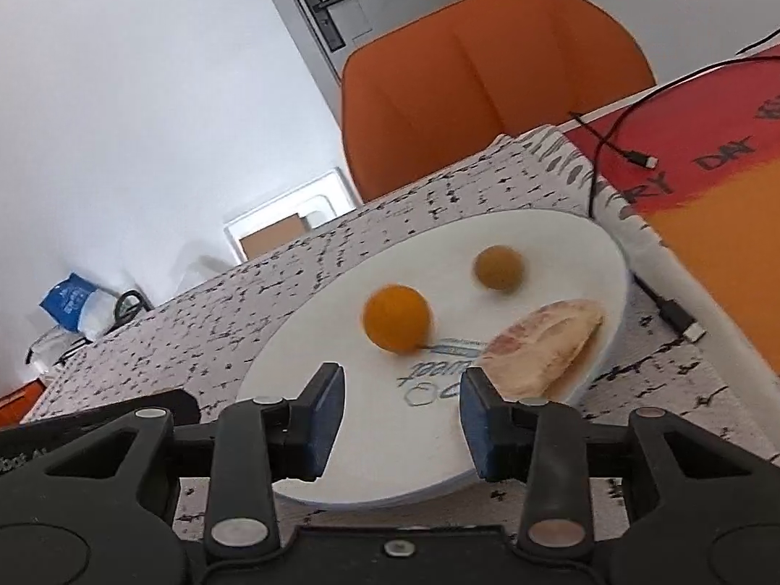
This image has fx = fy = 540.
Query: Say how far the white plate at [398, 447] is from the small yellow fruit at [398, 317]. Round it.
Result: 7 cm
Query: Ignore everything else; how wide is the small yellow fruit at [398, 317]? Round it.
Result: 4 cm
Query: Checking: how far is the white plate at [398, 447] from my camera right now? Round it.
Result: 23 cm
